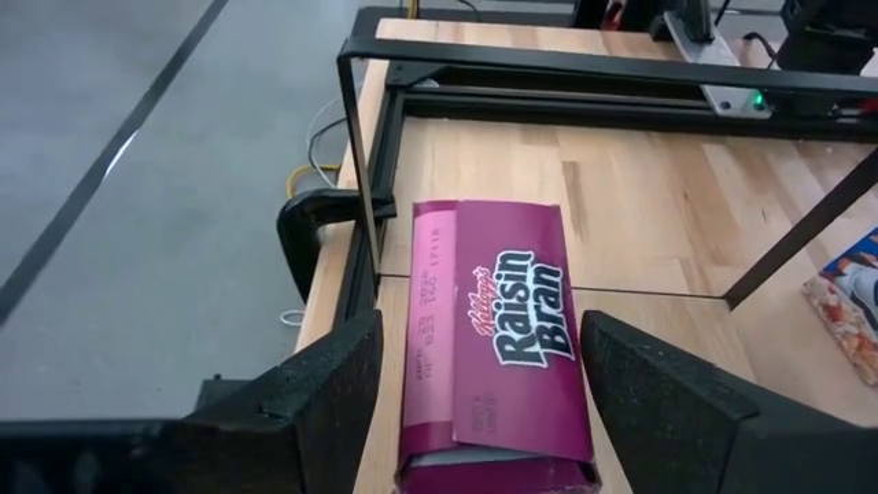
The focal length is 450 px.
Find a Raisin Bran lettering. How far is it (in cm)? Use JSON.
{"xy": [528, 335], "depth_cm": 9.2}
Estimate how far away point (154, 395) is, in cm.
106.9
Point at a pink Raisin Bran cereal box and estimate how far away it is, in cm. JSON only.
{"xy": [495, 438], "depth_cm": 8.1}
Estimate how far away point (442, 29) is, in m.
0.504
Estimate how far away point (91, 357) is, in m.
1.124
